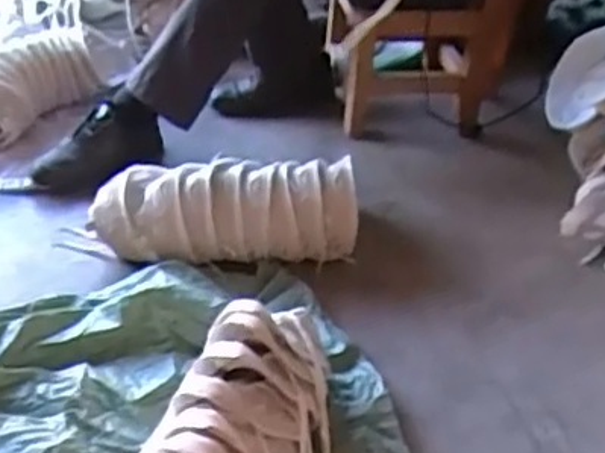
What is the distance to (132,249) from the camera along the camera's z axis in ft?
4.395

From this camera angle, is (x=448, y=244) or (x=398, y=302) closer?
(x=398, y=302)

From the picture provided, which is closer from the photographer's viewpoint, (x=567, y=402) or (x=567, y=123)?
(x=567, y=402)

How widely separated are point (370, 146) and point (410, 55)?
288 millimetres

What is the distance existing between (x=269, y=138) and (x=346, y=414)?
2.219 ft

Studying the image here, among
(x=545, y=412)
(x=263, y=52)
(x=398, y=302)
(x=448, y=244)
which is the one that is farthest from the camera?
(x=263, y=52)

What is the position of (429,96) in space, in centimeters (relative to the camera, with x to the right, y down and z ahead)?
(23.5, -24.4, 166.5)

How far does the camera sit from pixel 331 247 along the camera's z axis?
1380mm

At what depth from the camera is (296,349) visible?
3.455 feet

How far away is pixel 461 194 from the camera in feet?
4.996

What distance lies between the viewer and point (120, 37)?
6.028 feet

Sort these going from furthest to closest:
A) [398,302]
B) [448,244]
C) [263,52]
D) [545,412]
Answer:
[263,52], [448,244], [398,302], [545,412]

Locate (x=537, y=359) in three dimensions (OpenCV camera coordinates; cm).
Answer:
(32.2, 18.5, 123.4)

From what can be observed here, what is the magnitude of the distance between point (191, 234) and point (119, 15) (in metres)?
0.714

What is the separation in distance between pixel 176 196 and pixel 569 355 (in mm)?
602

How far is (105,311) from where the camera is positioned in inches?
46.82

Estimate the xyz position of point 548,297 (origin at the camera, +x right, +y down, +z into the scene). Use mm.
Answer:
(365, 108, 1345)

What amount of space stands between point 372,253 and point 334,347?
0.800 ft

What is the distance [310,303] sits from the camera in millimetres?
1270

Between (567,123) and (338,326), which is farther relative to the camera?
(567,123)

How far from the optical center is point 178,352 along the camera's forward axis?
1.171m

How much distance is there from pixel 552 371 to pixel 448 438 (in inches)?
7.72

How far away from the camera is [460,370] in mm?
1205
